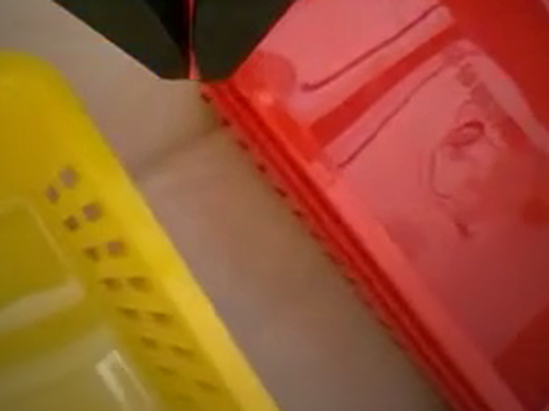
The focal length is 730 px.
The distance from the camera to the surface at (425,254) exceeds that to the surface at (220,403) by 7cm.
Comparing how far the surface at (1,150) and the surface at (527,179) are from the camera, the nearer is the surface at (1,150).
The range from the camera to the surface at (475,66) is 20cm.
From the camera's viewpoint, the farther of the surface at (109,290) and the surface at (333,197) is the surface at (109,290).
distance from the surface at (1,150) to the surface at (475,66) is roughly 13cm
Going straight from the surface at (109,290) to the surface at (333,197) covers 6cm.
